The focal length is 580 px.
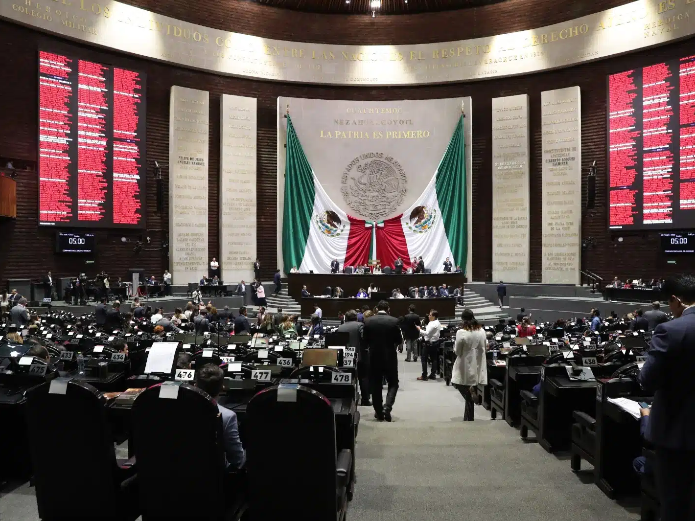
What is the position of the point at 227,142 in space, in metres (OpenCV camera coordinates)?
(-4.34, -4.30, 21.09)

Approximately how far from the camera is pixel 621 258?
19160 mm

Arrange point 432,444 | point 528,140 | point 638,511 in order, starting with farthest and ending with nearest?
point 528,140, point 432,444, point 638,511

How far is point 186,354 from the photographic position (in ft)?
15.5

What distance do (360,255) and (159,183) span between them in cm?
769

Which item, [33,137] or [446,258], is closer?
[33,137]

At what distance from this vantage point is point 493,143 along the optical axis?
21.7 metres

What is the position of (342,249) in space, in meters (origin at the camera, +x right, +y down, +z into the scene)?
(-0.18, -0.41, 22.12)

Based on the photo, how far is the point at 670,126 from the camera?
17.7 m

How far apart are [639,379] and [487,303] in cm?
1808

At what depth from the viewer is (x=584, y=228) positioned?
788 inches

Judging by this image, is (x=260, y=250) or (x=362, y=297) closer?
(x=362, y=297)

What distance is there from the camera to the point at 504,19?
2155 centimetres

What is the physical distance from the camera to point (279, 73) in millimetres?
22037

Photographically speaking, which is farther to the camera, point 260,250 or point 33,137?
point 260,250

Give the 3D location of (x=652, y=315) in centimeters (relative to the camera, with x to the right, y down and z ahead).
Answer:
(528, 96, 991)

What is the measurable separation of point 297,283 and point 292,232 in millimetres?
3485

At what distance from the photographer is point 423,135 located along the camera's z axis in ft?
74.0

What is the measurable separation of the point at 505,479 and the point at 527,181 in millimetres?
18347

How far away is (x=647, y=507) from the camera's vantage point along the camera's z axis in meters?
3.29

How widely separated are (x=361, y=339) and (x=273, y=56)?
17694 millimetres

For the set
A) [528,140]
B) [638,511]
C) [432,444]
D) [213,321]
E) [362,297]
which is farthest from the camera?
[528,140]

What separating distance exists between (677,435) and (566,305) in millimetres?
16576
